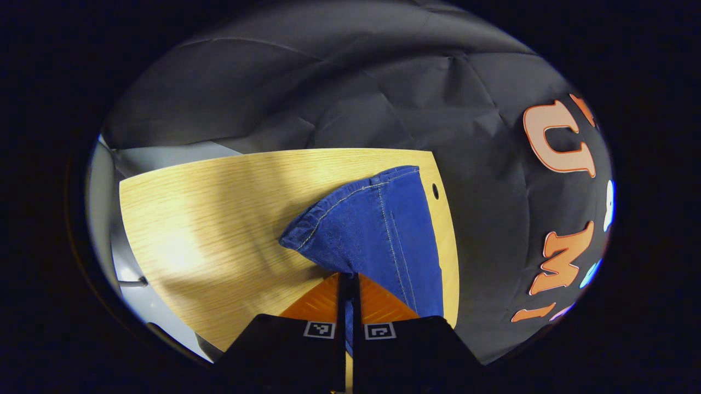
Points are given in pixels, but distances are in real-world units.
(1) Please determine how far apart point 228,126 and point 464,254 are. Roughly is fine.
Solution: About 49 in, straight-line.
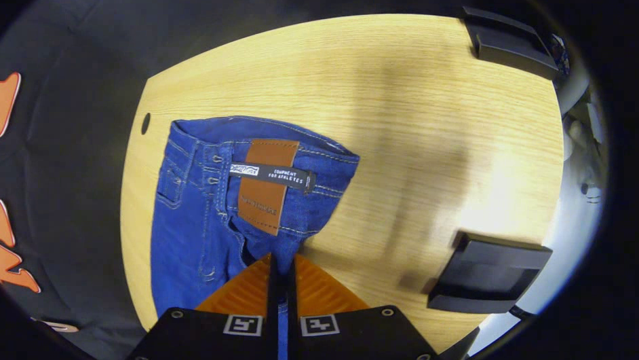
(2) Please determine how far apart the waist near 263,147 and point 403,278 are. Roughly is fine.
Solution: About 6 in, straight-line.
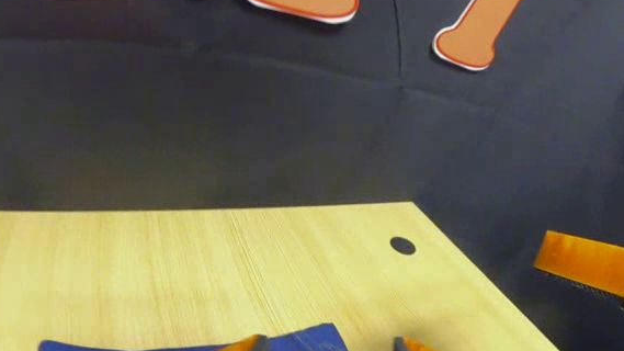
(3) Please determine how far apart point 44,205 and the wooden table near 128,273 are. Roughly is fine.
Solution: About 9 in, straight-line.
